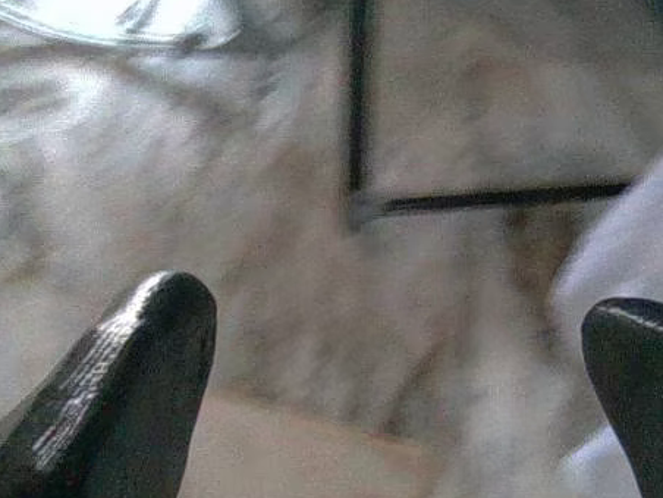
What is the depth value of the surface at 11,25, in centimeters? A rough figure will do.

105 cm

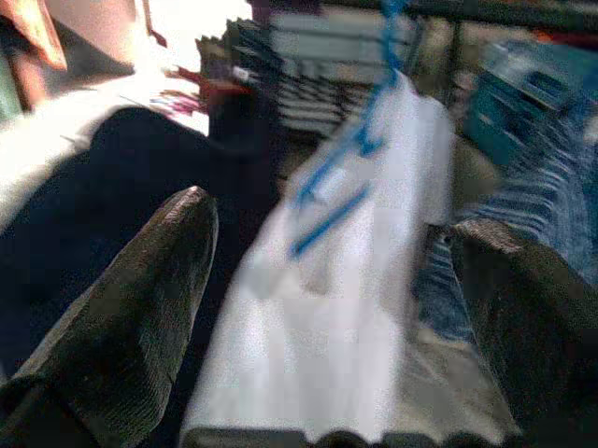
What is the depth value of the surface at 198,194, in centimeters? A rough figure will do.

10 cm

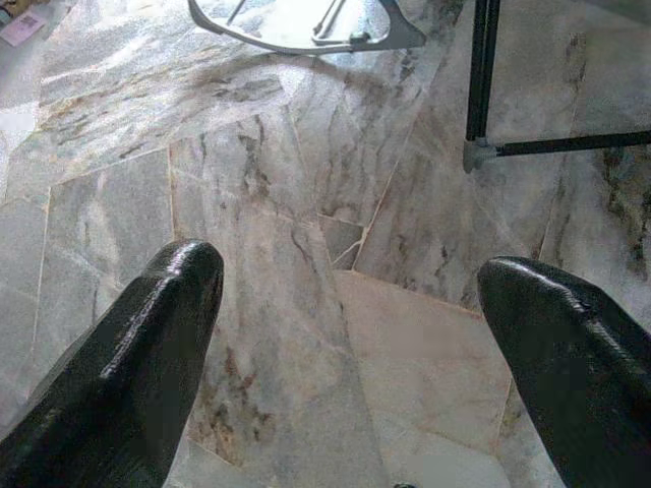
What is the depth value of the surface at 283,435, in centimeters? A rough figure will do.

68 cm

